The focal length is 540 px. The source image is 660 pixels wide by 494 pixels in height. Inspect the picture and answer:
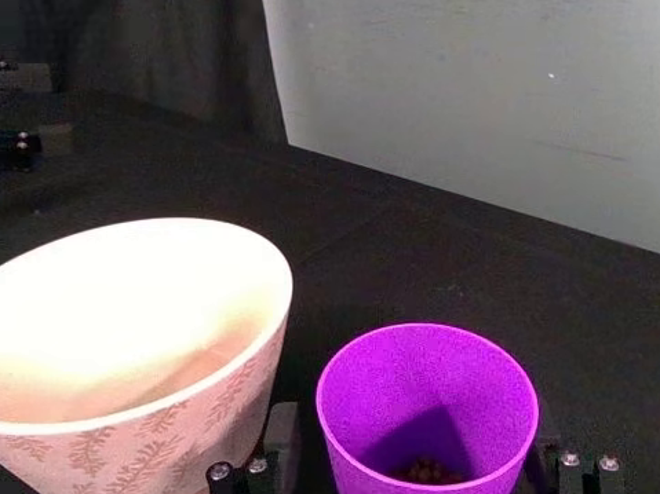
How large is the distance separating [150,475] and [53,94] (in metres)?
0.766

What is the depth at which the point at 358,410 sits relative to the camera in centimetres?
16.5

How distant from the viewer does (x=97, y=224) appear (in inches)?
17.69

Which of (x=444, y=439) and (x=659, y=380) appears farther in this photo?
(x=659, y=380)

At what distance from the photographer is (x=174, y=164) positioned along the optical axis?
0.545m

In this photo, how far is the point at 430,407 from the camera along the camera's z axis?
168 mm

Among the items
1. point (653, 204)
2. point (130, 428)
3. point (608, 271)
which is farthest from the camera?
point (653, 204)

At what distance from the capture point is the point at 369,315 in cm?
32.7

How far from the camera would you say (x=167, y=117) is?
2.232ft

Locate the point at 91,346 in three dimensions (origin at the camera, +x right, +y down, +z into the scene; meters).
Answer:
(-0.115, 0.048, 0.274)

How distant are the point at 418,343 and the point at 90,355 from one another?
182 millimetres

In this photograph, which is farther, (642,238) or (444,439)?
(642,238)

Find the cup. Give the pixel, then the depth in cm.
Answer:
(427, 407), 16.8 cm

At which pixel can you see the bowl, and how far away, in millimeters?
(108,354), 278 millimeters

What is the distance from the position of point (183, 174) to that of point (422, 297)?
0.949ft

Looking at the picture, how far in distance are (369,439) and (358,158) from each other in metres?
0.774

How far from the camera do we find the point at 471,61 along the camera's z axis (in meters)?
0.702

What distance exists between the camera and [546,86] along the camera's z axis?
64.9 cm

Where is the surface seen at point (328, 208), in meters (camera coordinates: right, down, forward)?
(0.000, -0.032, 0.446)
